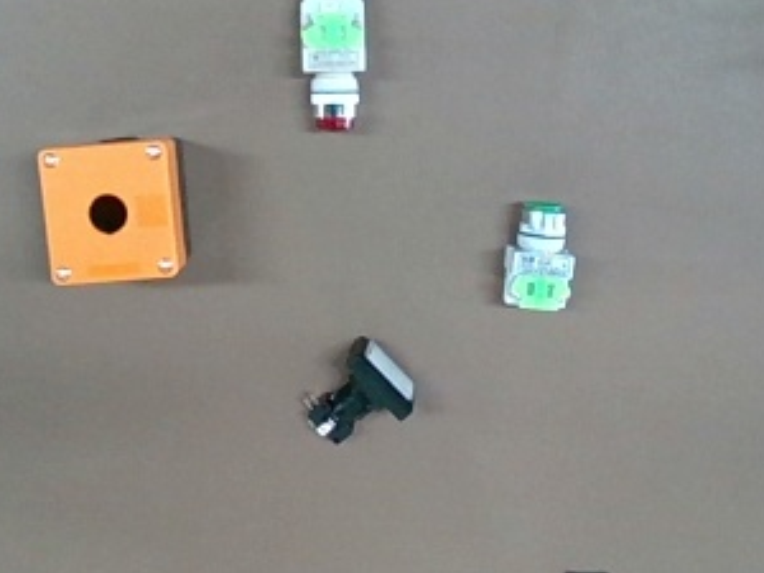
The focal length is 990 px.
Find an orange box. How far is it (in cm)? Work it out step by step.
Position in the image: (113, 197)
Edges: (43, 217), (183, 206)
Size in pixels = sqrt((183 - 43)^2 + (217 - 206)^2) = 140 px
Actual size: about 7.8 cm
Depth = focal length * actual size / size in pixels = 990 * 7.8 / 140 = 55.2 cm
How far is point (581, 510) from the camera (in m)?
0.645
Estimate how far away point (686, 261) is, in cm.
62.3
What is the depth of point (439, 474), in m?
0.640
